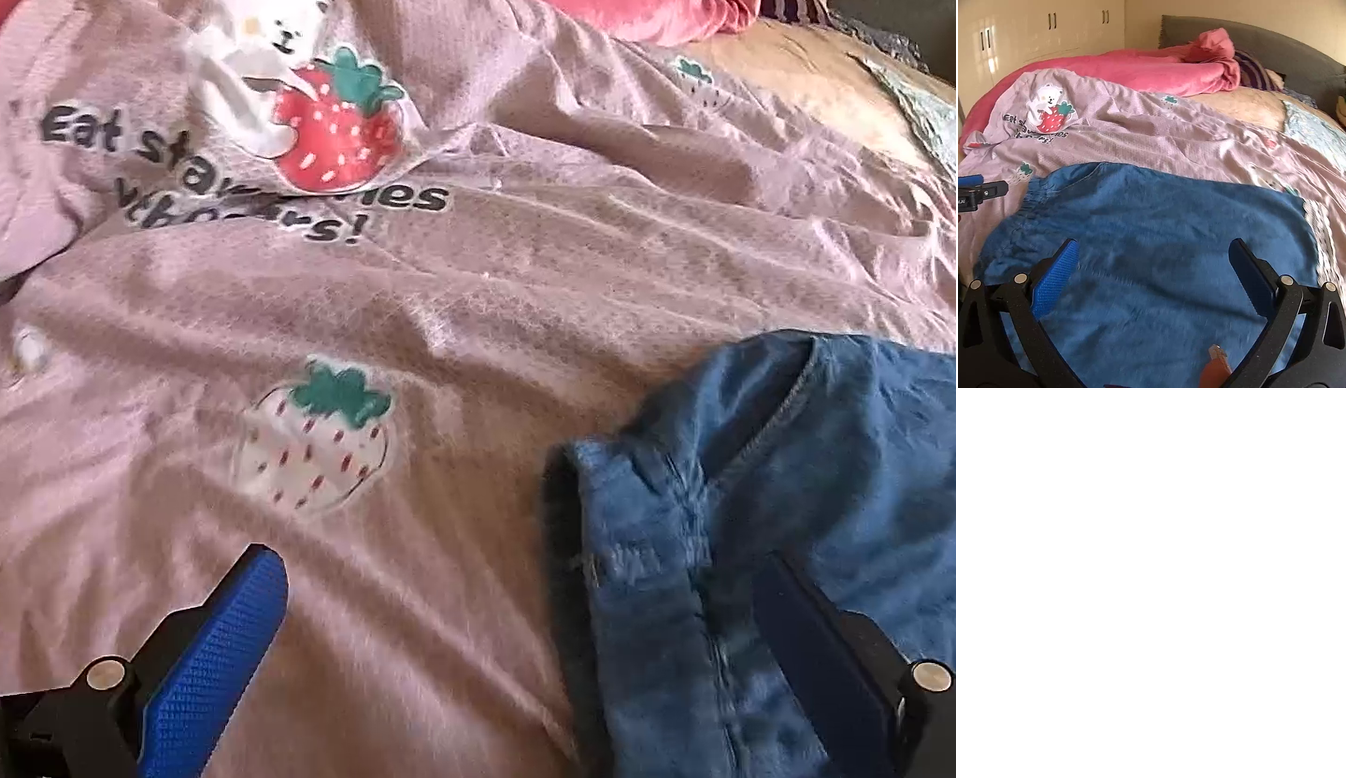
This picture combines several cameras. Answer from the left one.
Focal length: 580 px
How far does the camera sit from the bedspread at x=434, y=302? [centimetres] 22.5 cm
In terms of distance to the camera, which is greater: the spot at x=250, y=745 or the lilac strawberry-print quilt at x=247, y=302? the lilac strawberry-print quilt at x=247, y=302
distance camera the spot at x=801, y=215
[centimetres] 31.1 cm
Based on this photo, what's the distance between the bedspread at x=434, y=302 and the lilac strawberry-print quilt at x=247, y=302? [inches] 3.1 in
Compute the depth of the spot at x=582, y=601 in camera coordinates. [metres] 0.163 m
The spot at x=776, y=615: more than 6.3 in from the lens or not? no
